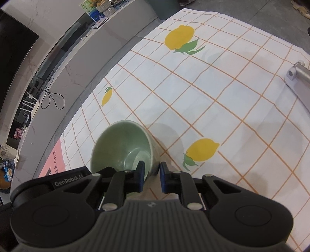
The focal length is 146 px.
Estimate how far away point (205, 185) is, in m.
0.08
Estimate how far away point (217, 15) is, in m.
0.23
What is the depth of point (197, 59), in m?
0.21
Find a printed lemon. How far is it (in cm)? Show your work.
Pixel: (203, 149)
Opposite edges: (182, 162), (214, 142)
Size in pixels = √((214 - 182)² + (162 - 142)²) = 38 px
Real size ≈ 4.5 cm
Distance = focal length · real size / size in pixels = 146 · 4.5 / 38 = 17.3 cm
